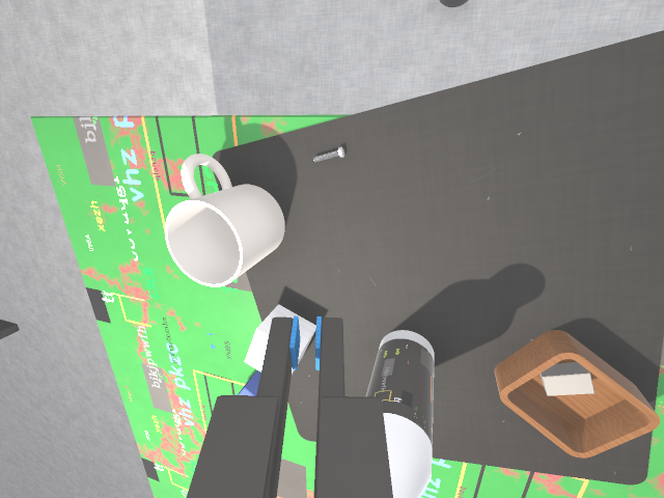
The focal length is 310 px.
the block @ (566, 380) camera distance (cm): 27
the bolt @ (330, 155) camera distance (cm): 28
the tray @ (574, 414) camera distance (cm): 30
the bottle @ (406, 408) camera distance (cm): 24
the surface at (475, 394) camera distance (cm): 33
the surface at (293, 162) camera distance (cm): 30
